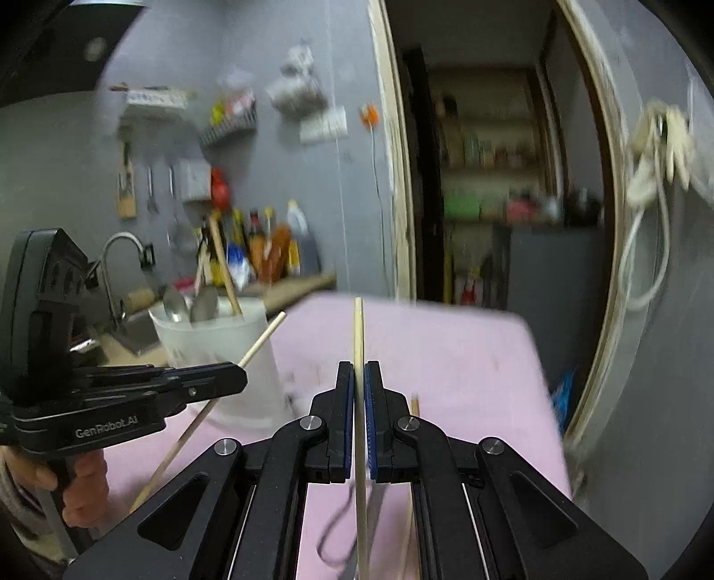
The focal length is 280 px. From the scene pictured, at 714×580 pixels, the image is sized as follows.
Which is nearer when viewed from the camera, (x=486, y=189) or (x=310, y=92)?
(x=310, y=92)

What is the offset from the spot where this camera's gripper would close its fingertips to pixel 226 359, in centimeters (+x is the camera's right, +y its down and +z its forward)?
(-11.1, 1.6, 8.6)

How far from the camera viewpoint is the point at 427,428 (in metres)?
0.075

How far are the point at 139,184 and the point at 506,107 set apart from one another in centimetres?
224.5

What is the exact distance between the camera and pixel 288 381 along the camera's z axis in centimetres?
34.0

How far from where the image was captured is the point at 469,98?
1.508 m

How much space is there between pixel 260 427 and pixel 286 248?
26.61 inches

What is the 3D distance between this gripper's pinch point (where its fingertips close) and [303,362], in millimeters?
272

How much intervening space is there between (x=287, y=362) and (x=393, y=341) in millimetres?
164

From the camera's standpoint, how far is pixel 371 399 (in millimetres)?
94

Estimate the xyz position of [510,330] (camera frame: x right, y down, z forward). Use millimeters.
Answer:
(268, 55, 414)

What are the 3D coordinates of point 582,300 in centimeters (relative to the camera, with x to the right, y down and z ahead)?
(97.4, 0.9, 87.3)

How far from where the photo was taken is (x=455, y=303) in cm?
182.7

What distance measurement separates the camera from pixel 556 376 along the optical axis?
98.1 cm

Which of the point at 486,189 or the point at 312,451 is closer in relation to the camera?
the point at 312,451

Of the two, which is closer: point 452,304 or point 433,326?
point 433,326

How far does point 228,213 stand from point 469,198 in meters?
1.494

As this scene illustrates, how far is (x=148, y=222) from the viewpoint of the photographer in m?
0.748

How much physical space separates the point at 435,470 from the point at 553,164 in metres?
2.054

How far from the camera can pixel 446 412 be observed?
0.842 ft

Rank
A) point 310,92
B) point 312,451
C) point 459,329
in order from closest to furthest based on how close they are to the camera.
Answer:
1. point 312,451
2. point 459,329
3. point 310,92

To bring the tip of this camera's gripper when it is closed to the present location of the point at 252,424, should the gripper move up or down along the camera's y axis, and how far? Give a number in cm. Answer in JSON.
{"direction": "down", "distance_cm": 8.7}

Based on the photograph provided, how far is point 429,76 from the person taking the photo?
5.084 ft

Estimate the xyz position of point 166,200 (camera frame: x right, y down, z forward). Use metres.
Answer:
(-0.696, -0.362, 0.800)

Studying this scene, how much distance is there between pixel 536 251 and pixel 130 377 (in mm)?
1192

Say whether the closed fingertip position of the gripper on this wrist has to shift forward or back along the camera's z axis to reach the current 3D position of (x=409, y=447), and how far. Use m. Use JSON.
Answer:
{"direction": "back", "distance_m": 0.057}

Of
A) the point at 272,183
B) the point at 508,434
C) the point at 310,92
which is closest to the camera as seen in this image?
the point at 508,434
